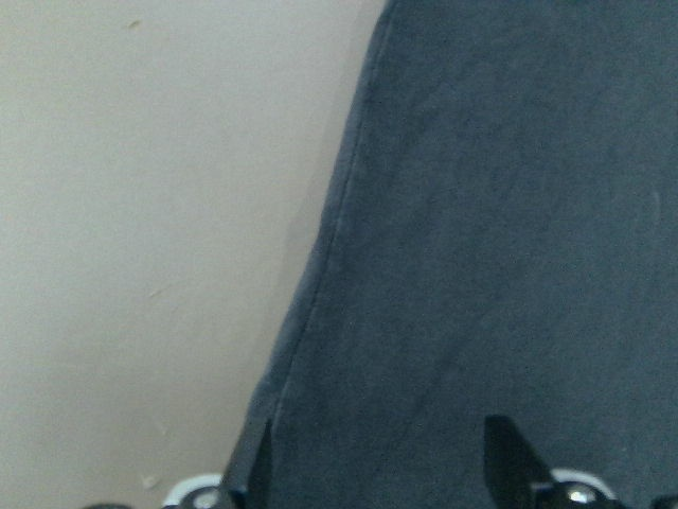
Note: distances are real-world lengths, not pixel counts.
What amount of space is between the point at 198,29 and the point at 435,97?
0.325ft

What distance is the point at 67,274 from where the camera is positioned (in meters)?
0.178

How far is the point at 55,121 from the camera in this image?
0.603 feet

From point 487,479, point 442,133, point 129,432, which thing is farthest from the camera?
point 442,133

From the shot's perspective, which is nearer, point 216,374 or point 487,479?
point 487,479

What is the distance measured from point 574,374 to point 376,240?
0.096m

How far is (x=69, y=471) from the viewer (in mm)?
170

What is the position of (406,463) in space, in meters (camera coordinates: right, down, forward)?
(0.024, 0.074, 0.176)

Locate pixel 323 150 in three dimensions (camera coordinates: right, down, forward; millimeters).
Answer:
(-6, -43, 198)

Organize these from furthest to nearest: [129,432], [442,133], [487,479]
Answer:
[442,133], [129,432], [487,479]

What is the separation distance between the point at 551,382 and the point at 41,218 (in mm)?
201

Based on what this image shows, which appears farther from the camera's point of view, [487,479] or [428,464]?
[428,464]

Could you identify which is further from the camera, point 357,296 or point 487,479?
point 357,296

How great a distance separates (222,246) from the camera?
18.7cm

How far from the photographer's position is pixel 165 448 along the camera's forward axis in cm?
17.5

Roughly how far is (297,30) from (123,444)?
17.3 cm

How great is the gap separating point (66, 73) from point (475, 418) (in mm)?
201

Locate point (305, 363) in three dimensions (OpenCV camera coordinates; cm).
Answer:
(-1.2, 3.8, 17.6)

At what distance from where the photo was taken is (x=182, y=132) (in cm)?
19.0

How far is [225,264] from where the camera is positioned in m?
0.186

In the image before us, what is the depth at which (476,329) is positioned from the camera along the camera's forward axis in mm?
188

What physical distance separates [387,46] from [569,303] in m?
0.129

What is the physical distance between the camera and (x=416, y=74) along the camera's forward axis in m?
0.203
